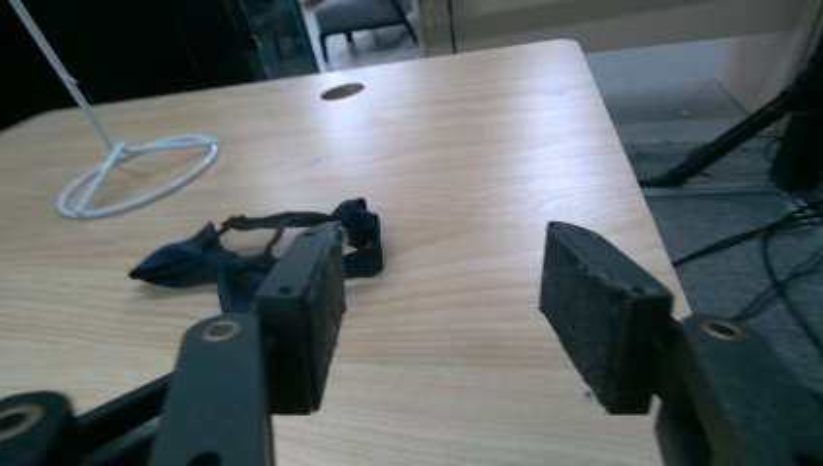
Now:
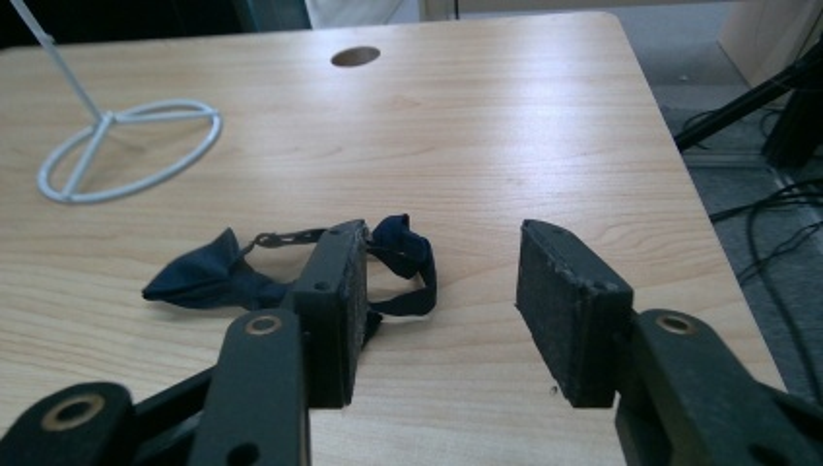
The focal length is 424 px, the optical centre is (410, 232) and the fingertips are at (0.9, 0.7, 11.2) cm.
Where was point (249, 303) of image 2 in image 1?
[218, 275]
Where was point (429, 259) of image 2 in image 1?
[376, 228]
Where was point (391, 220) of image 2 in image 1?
[348, 203]
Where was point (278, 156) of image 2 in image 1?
[264, 170]
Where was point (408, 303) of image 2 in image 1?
[356, 265]
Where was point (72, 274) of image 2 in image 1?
[75, 271]
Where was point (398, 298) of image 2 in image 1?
[348, 260]
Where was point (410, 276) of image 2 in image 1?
[363, 245]
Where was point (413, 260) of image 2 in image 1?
[362, 228]
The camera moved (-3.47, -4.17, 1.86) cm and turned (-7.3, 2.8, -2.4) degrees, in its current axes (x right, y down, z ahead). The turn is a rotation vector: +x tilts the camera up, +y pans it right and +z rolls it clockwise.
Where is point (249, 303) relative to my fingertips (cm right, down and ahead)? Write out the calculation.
Match in image 1: (218, 275)
Lens distortion: small
Without the rotation = (218, 275) rotated by (7.3, -2.8, 2.4) degrees = (193, 213)
Parallax in y = 213 - 303 = -90 px
Pixels from centre = 213 - 232 = -19 px
Depth = (focal length * move down - pixels from centre * move ahead) / parallax = (424 * (-4.17) - (-19) * 1.86) / (-90) = (-1768.08 - (-35.34)) / (-90) = -1732.74 / (-90) = 19.3 cm
Right of the camera = (x - centre x) * depth / focal length = (249 - 410) * 19.3 / 424 = -7.3 cm
Down from the camera = (y - centre y) * depth / focal length = (303 - 232) * 19.3 / 424 = 3.2 cm
From the fingertips = (right, down, depth) - fingertips = (-7.3, 3.2, 19.3) - (0.9, 0.7, 11.2) = (-8.2, 2.5, 8.1) cm
Would the fingertips close on that exact spot? no
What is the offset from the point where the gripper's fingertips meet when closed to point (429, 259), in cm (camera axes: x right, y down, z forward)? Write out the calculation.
Match in image 1: (376, 228)
Lens distortion: small
Without the rotation = (376, 228) rotated by (7.3, -2.8, 2.4) degrees = (356, 172)
Parallax in y = 172 - 259 = -87 px
Pixels from centre = 172 - 232 = -60 px
Depth = (focal length * move down - pixels from centre * move ahead) / parallax = (424 * (-4.17) - (-60) * 1.86) / (-87) = (-1768.08 - (-111.6)) / (-87) = -1656.48 / (-87) = 19.0 cm
Right of the camera = (x - centre x) * depth / focal length = (429 - 410) * 19.0 / 424 = 0.9 cm
Down from the camera = (y - centre y) * depth / focal length = (259 - 232) * 19.0 / 424 = 1.2 cm
From the fingertips = (right, down, depth) - fingertips = (0.9, 1.2, 19.0) - (0.9, 0.7, 11.2) = (0.0, 0.5, 7.8) cm
Would the fingertips close on that exact spot? no
